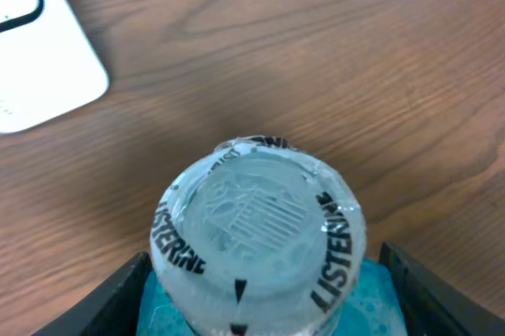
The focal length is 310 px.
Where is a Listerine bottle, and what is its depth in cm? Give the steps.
Position in the image: (261, 232)
Opposite edges: (150, 235), (364, 235)
Size in pixels = 364 - 150 = 214 px
True size ≈ 5.2 cm
Depth = focal length · true size / size in pixels = 310 · 5.2 / 214 = 7.5 cm
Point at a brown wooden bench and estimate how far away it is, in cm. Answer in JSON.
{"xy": [432, 93], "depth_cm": 26.7}
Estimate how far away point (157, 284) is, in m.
0.074
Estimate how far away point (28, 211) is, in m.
0.208
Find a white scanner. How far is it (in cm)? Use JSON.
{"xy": [14, 60], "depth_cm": 18.3}
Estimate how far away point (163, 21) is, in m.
0.281
